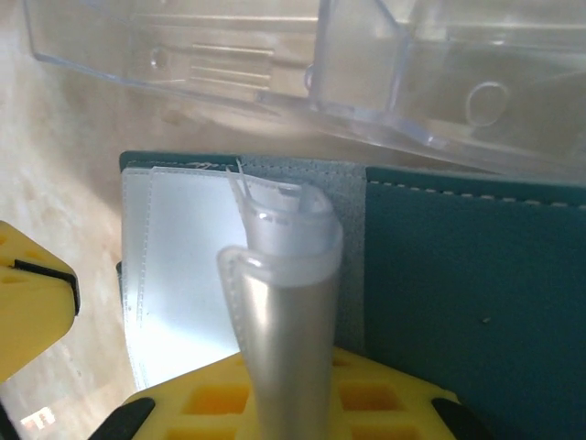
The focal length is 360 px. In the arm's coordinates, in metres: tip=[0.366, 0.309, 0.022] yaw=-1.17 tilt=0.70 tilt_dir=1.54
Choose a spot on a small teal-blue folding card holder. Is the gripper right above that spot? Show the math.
Small teal-blue folding card holder: at (467, 293)
Going straight down, the gripper lands at: (315, 345)
Offset right in the image ~ 0.039 m
Offset up in the image ~ 0.027 m
Image right, in the arm's axes = (cos(yaw), sin(yaw)) = (cos(-1.17), sin(-1.17)) = (0.390, -0.921)
Image up, in the arm's axes = (-sin(yaw), cos(yaw)) = (0.921, 0.390)
Move = offset right * image right + offset up * image up = 0.039 * (0.390, -0.921) + 0.027 * (0.921, 0.390) = (0.040, -0.025) m
New position = tip + move = (0.366, 0.309) + (0.040, -0.025) = (0.406, 0.284) m
Distance to move = sqrt(0.040**2 + (-0.025)**2) = 0.047 m
Lined up (within 0.02 m)? 0.047 >= 0.02, so no
